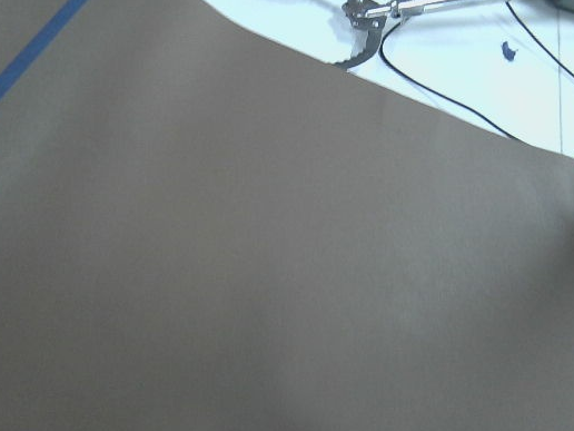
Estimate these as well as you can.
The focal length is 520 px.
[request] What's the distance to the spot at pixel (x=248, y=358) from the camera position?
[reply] 230 millimeters
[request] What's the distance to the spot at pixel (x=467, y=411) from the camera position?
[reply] 242 millimeters
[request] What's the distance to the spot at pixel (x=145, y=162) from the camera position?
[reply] 273 millimeters
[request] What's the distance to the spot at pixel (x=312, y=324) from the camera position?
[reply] 246 millimeters
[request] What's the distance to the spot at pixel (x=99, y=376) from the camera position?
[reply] 211 millimeters
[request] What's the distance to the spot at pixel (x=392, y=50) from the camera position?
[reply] 546 millimeters
